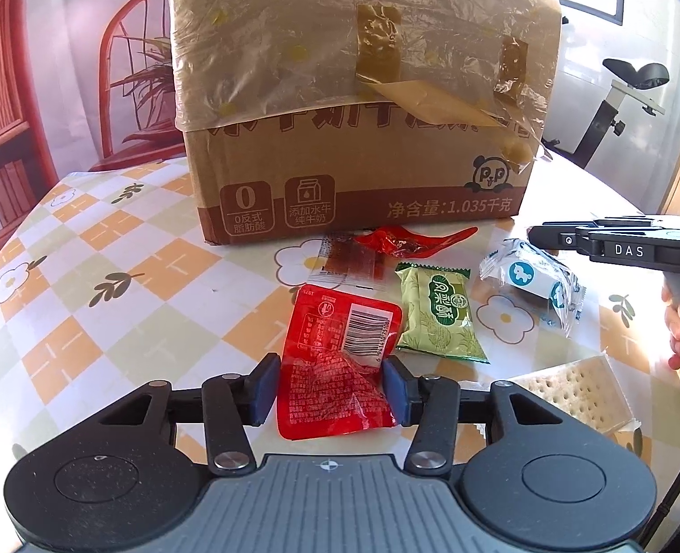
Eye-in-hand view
Question: From this vantage point, how far off is pixel (285, 255)? Measure in millimetres.
Answer: 240

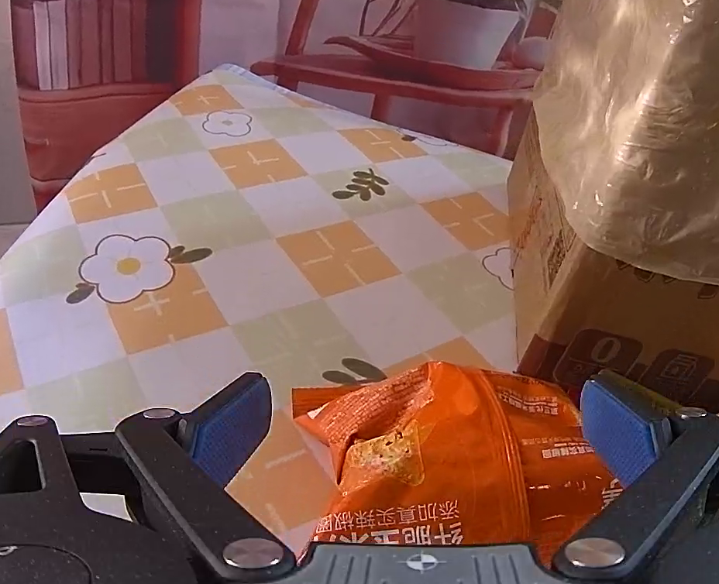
Question: From this vantage point, how far off is pixel (171, 324)? Measure in millimetres.
Answer: 286

